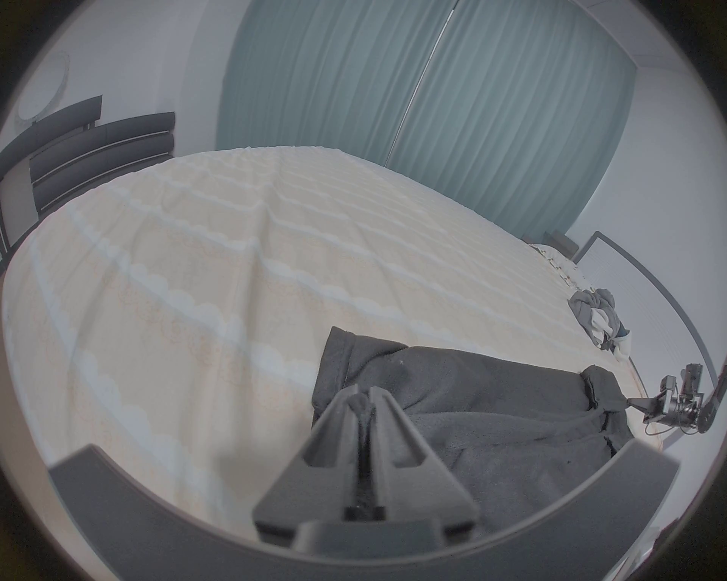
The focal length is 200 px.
### Quick one: depth of point (295, 415)?
A: 45 millimetres
B: 91 millimetres
B: 91 millimetres

### Is it point (435, 145) or point (366, 256) that's closer to the camera?
A: point (366, 256)
B: point (435, 145)
A: point (366, 256)

### What's the z-distance of point (191, 306) from the camera?
A: 108 millimetres
B: 173 millimetres
A: 108 millimetres

